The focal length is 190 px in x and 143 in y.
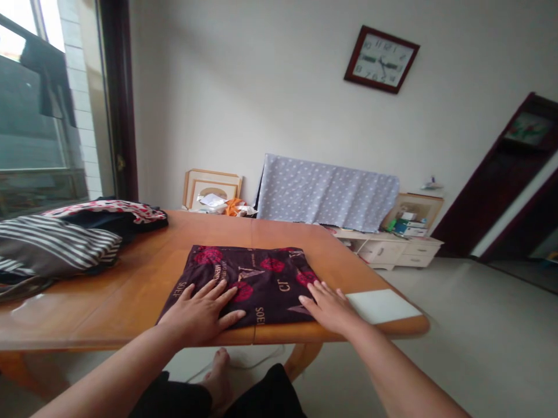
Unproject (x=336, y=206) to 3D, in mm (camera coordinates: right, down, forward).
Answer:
(549, -32, 1777)

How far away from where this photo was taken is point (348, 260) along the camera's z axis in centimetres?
70.2

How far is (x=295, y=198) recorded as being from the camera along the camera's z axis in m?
1.656

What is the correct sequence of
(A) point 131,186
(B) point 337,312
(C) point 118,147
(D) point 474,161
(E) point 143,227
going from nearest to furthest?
(B) point 337,312 < (E) point 143,227 < (C) point 118,147 < (A) point 131,186 < (D) point 474,161

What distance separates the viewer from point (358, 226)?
6.314 feet

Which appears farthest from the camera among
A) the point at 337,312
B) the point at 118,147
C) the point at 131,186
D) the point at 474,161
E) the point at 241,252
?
the point at 474,161

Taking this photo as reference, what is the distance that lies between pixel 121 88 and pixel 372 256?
2.635 meters

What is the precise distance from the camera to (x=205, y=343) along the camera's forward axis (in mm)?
296

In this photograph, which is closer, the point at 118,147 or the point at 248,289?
the point at 248,289

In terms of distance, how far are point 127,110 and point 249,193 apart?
43.41 inches

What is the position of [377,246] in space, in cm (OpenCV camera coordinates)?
(101.6, 51.7, 190.7)

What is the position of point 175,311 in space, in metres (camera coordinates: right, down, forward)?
(-0.189, 0.247, 0.326)

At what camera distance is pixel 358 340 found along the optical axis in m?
0.308

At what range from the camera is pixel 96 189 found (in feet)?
4.716

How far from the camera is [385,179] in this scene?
1.783 metres

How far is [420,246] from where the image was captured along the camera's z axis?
2029 mm

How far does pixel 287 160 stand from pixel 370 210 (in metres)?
1.064

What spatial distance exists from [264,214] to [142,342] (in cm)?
142.9

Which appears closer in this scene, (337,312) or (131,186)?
(337,312)

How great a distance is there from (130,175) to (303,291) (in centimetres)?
164.1

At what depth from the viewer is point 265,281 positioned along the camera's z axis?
1.584ft

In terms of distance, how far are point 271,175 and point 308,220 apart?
66.1cm

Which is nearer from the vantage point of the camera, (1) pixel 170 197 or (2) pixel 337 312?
(2) pixel 337 312
